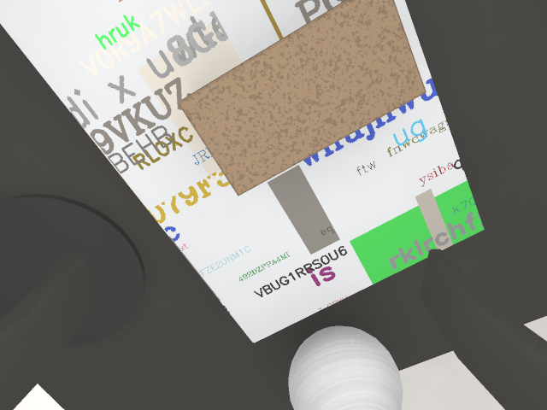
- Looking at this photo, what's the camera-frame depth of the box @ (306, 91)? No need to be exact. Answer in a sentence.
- The distance from the camera to the box @ (306, 91) is 123 mm.
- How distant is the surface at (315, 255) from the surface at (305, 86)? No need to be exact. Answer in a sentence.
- distance from the surface at (305, 86) to the surface at (315, 255) is roughly 88 mm
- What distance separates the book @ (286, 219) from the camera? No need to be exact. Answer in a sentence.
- The distance between the lens and the book @ (286, 219) is 170 mm.
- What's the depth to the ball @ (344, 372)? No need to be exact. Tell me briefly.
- The ball @ (344, 372) sits 175 mm from the camera.
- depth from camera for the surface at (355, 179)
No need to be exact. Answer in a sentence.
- As far as I can tell, the surface at (355, 179) is 164 mm from the camera.
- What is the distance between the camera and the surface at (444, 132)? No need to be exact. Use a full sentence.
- The distance between the camera and the surface at (444, 132) comes out to 159 mm.
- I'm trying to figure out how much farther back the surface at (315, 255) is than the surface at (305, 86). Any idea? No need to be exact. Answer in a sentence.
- Seen from the camera, the surface at (315, 255) lies further off than the surface at (305, 86) by about 57 mm.
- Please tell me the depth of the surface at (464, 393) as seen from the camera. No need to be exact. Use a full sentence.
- The distance between the camera and the surface at (464, 393) comes out to 515 mm.
